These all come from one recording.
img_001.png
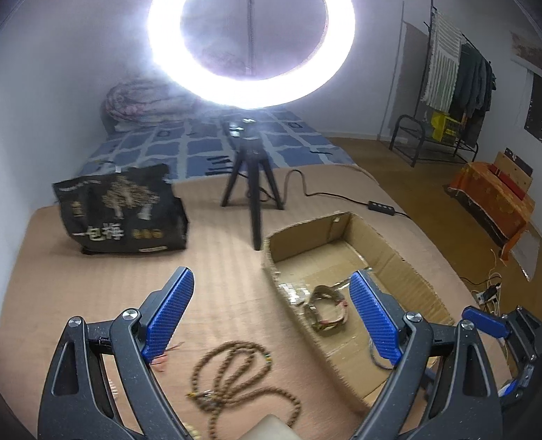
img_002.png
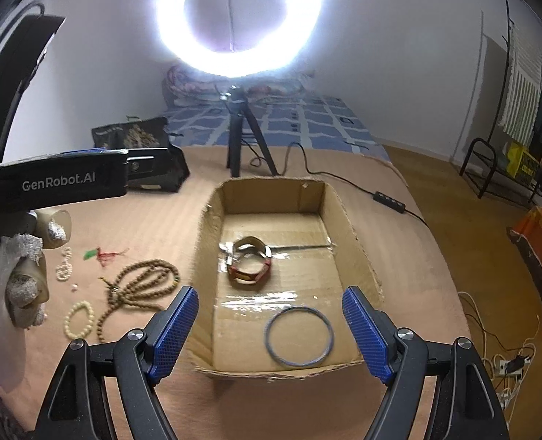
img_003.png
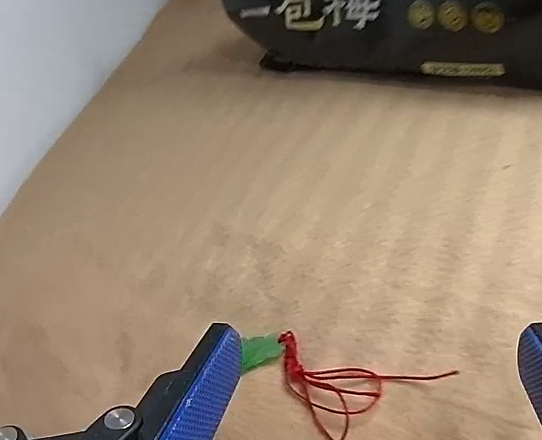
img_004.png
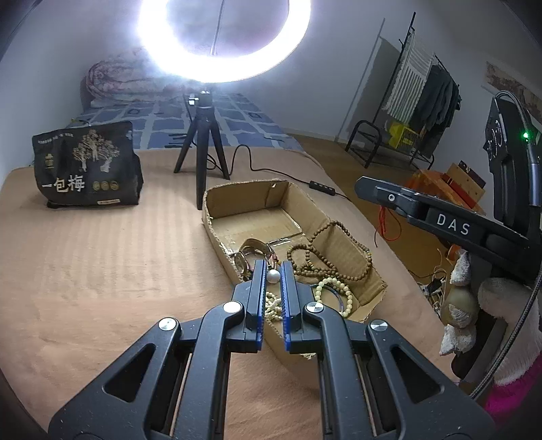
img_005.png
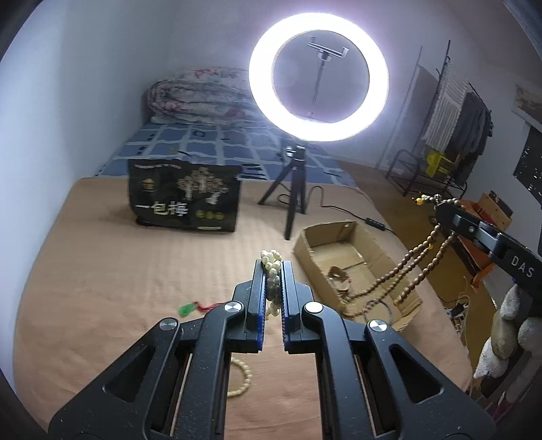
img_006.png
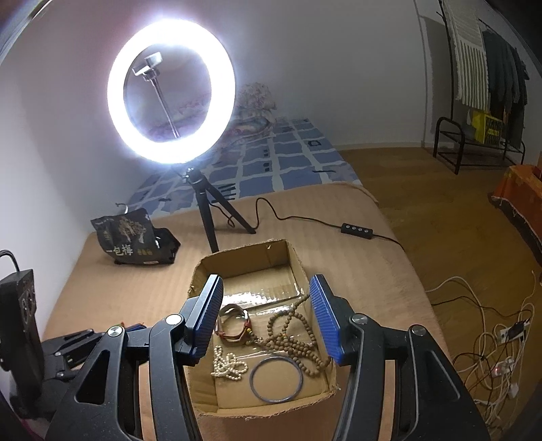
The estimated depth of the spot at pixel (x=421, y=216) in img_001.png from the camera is 39.7 inches.
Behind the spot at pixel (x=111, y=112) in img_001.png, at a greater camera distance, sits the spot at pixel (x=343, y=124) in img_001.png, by 39.3 inches.
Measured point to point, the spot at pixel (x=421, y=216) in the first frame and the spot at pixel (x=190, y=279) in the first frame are 50.0 inches apart.
